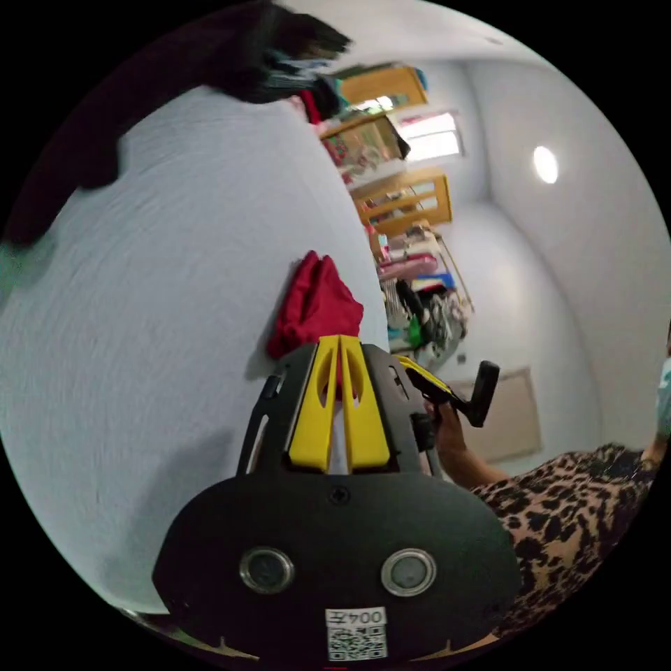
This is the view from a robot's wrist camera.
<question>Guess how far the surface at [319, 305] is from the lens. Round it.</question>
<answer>It's about 1 ft away.</answer>
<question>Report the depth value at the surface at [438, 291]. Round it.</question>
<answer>The surface at [438, 291] sits about 7 ft away.</answer>
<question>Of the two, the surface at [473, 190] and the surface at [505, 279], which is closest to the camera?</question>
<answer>The surface at [505, 279], I think.</answer>
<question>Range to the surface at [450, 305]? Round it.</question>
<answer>Around 7 ft.</answer>
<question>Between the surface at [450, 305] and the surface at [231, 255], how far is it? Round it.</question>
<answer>Close to 8 ft.</answer>
